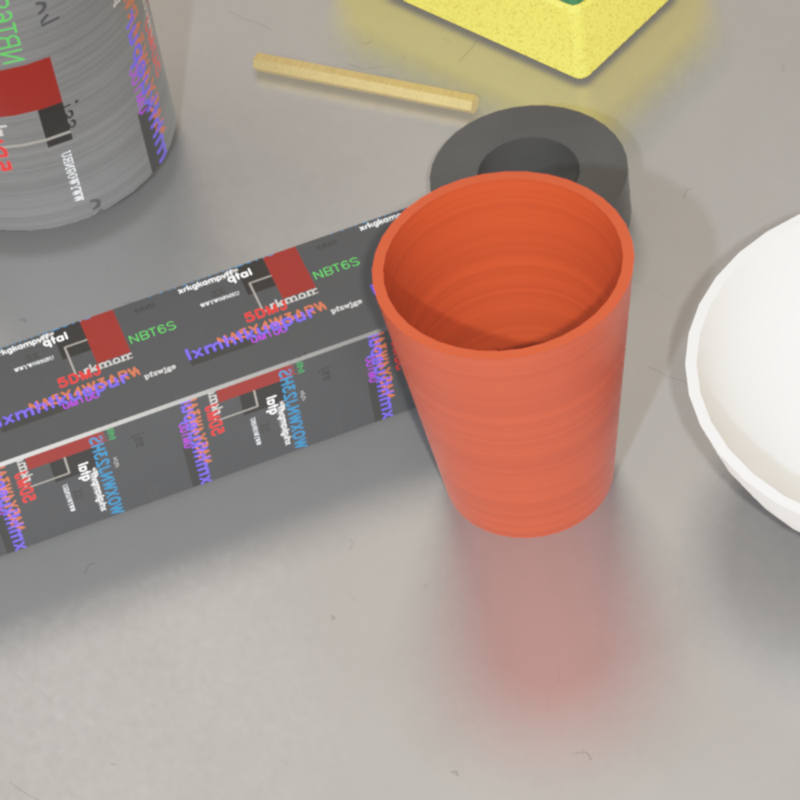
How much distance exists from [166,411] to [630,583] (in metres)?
0.140

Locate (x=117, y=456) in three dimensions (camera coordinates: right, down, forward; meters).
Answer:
(-0.081, 0.016, 0.798)

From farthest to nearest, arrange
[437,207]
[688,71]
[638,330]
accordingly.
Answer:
1. [688,71]
2. [638,330]
3. [437,207]

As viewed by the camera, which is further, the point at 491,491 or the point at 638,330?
the point at 638,330

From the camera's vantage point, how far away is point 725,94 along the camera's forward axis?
2.971 feet

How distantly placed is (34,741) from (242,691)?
5.8cm

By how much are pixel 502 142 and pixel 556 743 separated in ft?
0.713

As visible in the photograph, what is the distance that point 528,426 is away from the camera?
2.448ft

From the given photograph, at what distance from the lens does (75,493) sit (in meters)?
0.802

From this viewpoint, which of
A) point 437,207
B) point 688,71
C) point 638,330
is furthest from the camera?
point 688,71

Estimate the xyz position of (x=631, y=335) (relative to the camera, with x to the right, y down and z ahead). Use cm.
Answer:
(7.0, -1.9, 83.9)

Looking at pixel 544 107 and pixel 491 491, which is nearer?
pixel 491 491

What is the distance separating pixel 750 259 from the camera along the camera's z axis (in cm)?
79.4

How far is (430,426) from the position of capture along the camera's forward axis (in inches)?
30.18

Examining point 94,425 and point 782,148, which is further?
point 782,148

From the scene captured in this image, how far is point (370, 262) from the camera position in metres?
0.820

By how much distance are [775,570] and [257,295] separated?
17.1cm

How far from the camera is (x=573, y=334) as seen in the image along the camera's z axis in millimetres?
723

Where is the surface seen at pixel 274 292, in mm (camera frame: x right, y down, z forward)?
(-37, -32, 816)

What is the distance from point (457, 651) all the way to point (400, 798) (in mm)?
50

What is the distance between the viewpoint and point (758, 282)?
79.9cm

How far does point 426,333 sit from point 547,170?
12.3 cm

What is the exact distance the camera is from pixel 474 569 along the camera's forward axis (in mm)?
786
